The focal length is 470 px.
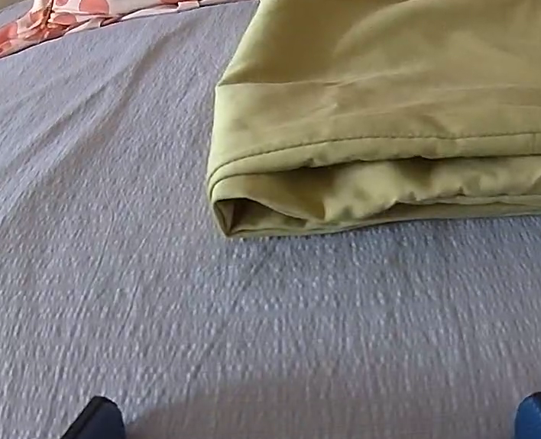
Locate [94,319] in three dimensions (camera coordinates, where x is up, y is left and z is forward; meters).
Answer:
(-0.030, 0.056, 0.137)

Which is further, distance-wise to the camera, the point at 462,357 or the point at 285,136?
the point at 285,136

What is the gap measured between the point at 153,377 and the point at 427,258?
0.305ft

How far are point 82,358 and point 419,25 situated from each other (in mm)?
235

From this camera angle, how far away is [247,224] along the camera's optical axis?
15.4 cm

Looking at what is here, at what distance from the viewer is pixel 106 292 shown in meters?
0.145

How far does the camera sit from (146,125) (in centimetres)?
22.0

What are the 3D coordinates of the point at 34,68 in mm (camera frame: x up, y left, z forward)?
(116, 176, 306)

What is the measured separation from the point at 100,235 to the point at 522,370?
0.483 ft

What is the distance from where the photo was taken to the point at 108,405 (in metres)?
0.105

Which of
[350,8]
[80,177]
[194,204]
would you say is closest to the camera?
[194,204]

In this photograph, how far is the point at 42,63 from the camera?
12.24 inches

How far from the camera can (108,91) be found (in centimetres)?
25.5

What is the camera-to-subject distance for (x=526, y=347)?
11.8cm

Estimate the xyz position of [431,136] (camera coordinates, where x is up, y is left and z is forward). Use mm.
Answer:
(27, -50, 141)

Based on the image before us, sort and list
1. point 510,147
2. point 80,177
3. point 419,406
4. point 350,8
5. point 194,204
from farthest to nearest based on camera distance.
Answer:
point 350,8
point 80,177
point 194,204
point 510,147
point 419,406

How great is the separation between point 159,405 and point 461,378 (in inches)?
3.23

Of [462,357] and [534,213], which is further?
[534,213]

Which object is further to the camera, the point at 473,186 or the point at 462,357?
the point at 473,186

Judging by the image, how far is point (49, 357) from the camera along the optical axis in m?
0.128

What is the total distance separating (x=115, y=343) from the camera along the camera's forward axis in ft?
0.427

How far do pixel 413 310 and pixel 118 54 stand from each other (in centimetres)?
26.1

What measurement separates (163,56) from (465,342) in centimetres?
24.5
